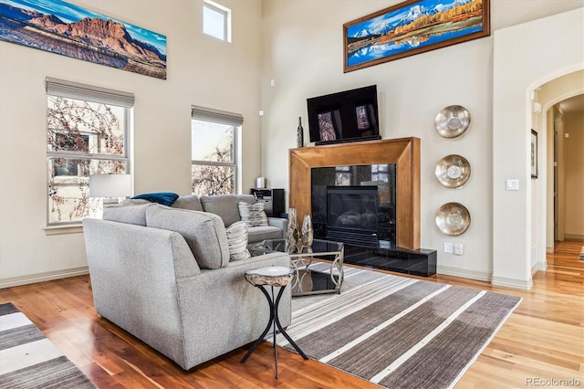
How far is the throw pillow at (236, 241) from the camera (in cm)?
233.8
